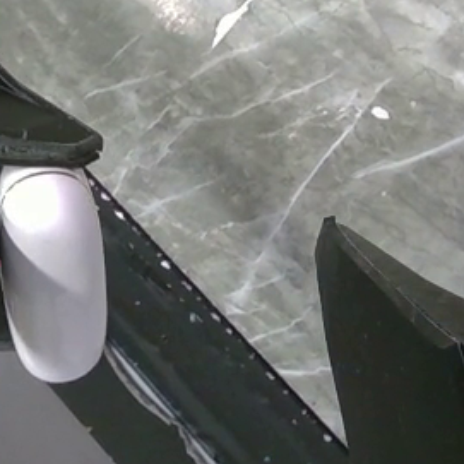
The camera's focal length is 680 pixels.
The camera sees the white pod at (50, 230) at a depth of 0.143 m.
Taking its longest dimension, the white pod at (50, 230) measures about 0.050 m.
The white pod at (50, 230) is approximately 0.022 m in width.
